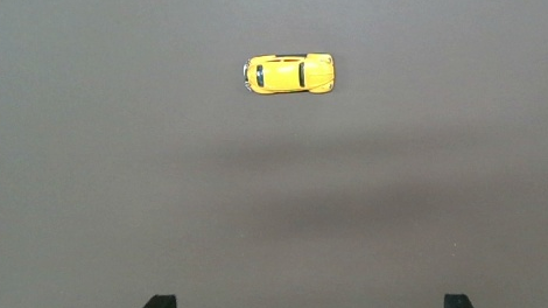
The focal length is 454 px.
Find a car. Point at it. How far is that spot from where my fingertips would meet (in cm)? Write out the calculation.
Where the fingertips would meet: at (312, 301), depth ≈ 16.4 cm
Car: at (288, 74), depth ≈ 53.6 cm
Ahead = object depth − fingertip depth = 53.6 − 16.4 = 37.2 cm
Right of the fingertips ≈ -5.1 cm
Down from the fingertips ≈ -13.0 cm
Distance = √(ahead² + right² + down²) = √(37.2² + (-5.1)² + (-13.0)²) = 39.7 cm
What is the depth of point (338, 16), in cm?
55.1
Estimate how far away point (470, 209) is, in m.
0.605
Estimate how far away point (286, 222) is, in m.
0.611
